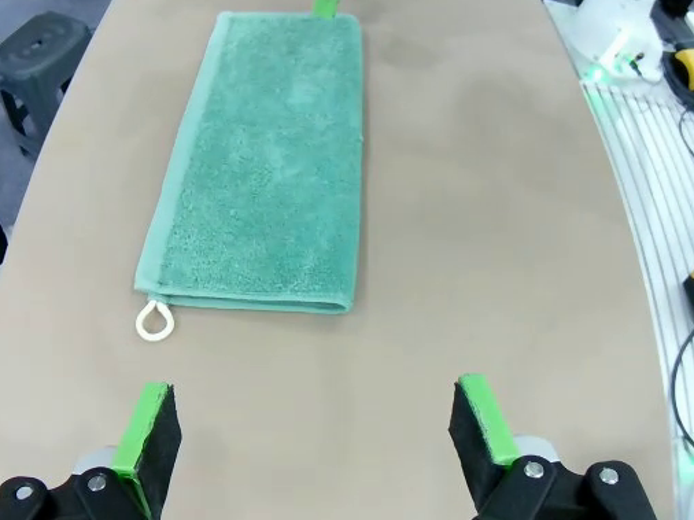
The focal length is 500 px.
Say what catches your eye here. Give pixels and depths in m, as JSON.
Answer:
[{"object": "towel", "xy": [268, 162], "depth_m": 0.436}]

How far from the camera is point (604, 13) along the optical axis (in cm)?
70.7

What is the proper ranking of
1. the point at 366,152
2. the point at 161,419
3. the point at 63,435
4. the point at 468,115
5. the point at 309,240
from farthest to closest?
the point at 468,115
the point at 366,152
the point at 309,240
the point at 63,435
the point at 161,419

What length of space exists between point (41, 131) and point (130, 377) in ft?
4.14

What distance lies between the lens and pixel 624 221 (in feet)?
1.51

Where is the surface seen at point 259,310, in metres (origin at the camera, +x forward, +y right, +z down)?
(0.376, -0.066, 0.039)

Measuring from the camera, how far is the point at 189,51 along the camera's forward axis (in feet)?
1.62

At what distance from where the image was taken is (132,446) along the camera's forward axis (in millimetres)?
102

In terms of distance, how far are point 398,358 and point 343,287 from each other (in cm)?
6.8

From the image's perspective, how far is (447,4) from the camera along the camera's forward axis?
58.6 cm

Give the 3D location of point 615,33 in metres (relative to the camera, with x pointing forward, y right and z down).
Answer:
(0.716, 0.472, -0.388)

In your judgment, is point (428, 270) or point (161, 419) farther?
point (428, 270)

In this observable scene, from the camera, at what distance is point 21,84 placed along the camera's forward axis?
1.08 m

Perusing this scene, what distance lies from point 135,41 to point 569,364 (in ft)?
1.83

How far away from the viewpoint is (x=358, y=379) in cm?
36.0

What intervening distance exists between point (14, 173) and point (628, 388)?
5.811 ft

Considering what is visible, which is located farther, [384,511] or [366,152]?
[366,152]

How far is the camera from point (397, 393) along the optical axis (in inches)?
14.15
